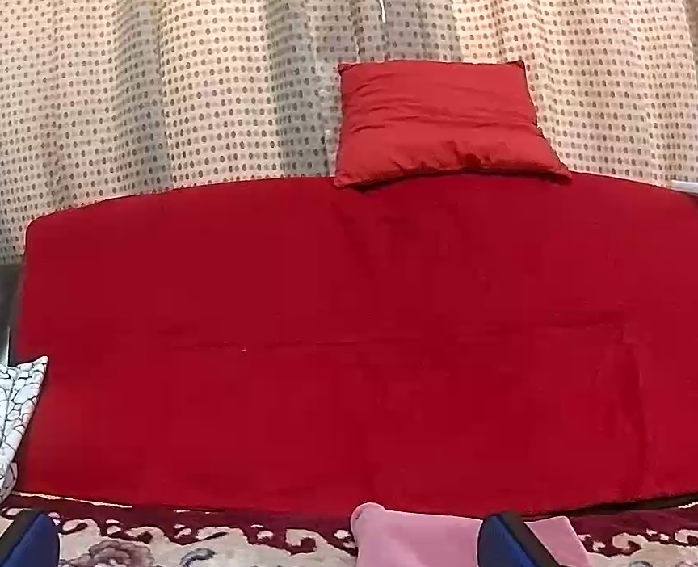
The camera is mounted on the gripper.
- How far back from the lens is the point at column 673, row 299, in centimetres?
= 70.1
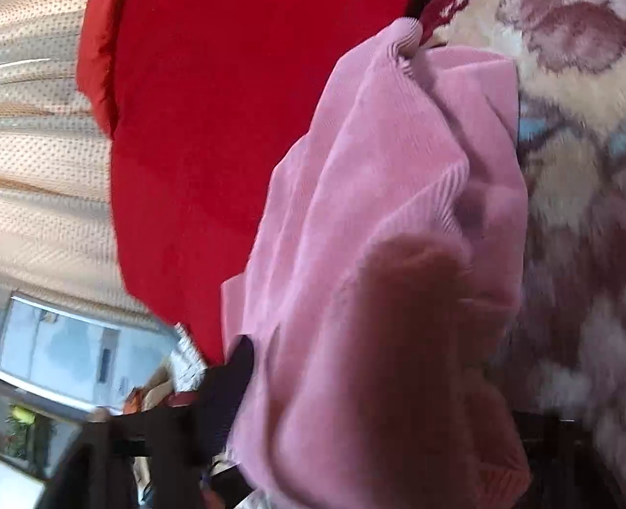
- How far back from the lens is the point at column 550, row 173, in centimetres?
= 7.6
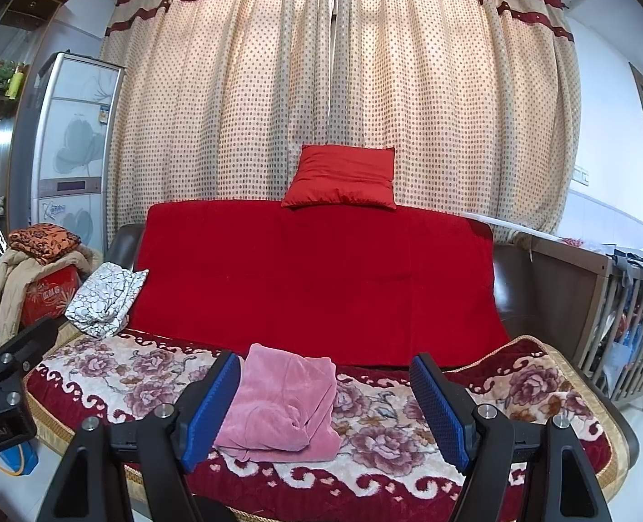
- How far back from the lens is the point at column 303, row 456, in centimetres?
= 37.3
